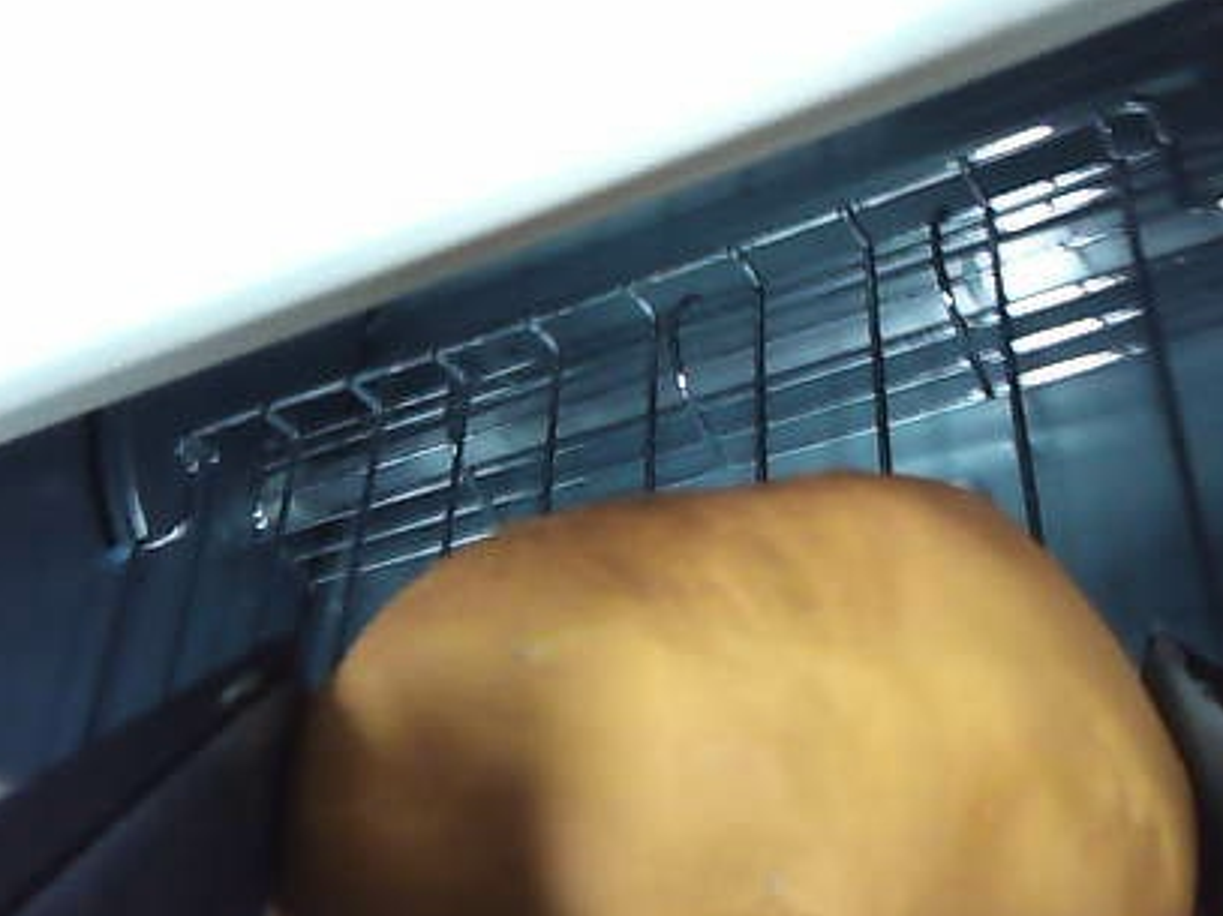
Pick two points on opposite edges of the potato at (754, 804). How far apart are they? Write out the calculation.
True size ≈ 7.3 cm
Endpoints: (295, 804), (1191, 804)
Size in the image = 1191 − 295 = 896 px
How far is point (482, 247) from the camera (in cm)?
10.9
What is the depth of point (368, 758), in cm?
10.8
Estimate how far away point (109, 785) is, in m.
0.10
